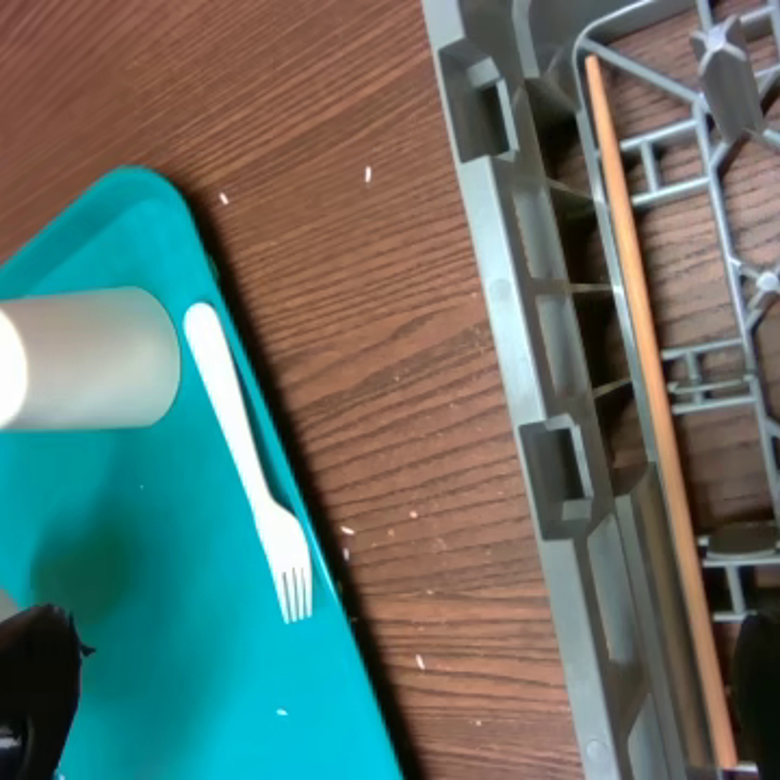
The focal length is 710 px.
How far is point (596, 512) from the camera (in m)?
0.185
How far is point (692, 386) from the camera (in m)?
0.246
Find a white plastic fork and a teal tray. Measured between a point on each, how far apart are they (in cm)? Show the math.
White plastic fork: pixel (278, 527), depth: about 33.4 cm
Teal tray: pixel (96, 518), depth: about 41.3 cm
Gap in the image plane: about 12.2 cm
Depth gap = 41.3 - 33.4 = 7.9 cm
Straight-line distance = sqrt(gap in the image plane^2 + depth gap^2) = sqrt(12.2^2 + 7.9^2) = 14.5 cm
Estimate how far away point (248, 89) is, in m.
0.329
